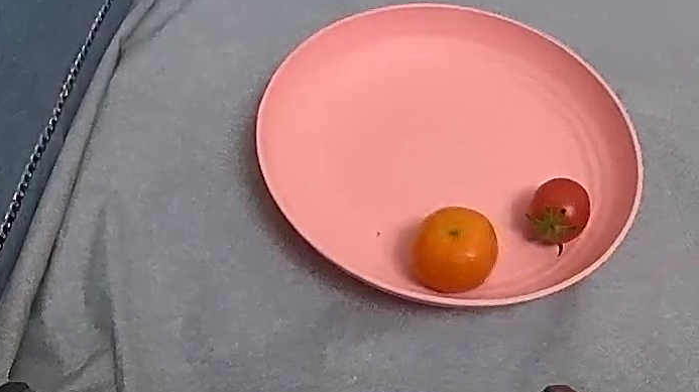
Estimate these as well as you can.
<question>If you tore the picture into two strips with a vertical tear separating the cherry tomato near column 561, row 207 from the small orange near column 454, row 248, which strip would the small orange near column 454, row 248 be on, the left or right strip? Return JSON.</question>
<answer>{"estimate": "left"}</answer>
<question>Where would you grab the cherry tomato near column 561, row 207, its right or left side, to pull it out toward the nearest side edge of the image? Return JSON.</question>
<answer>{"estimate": "right"}</answer>
